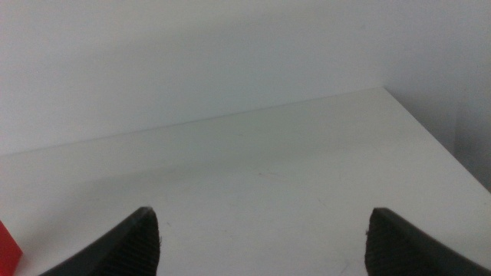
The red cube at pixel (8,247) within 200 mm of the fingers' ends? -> no
